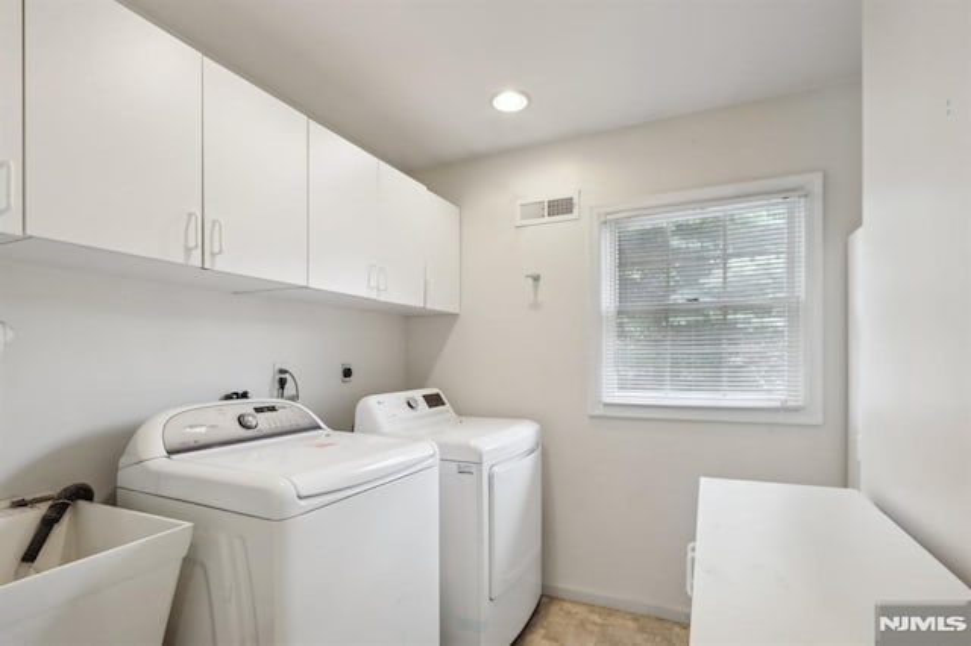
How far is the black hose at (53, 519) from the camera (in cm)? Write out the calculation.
Edges: (92, 488), (20, 563)
True size ≈ 28.4 cm
Size in the image = √((92 - 20)² + (563 - 488)²) = 104 px
Focal length ≈ 480 px
Distance = focal length × true size / size in the image = 480 × 28.4 / 104 = 131.1 cm
